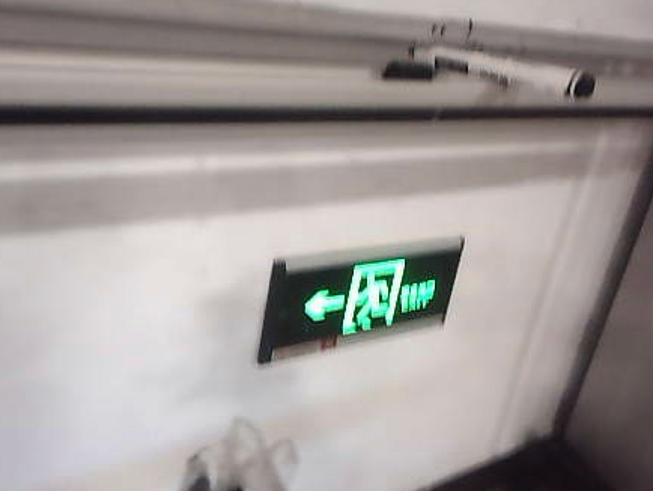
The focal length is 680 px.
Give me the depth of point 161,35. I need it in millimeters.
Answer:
approx. 364 mm
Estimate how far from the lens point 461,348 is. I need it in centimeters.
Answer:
approx. 128.1 cm
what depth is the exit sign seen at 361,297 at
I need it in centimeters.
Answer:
approx. 105.3 cm
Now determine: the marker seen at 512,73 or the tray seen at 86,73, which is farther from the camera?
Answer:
the marker
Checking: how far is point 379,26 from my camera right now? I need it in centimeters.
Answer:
approx. 46.1 cm
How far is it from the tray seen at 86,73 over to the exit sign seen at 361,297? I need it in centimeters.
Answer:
approx. 76.3 cm
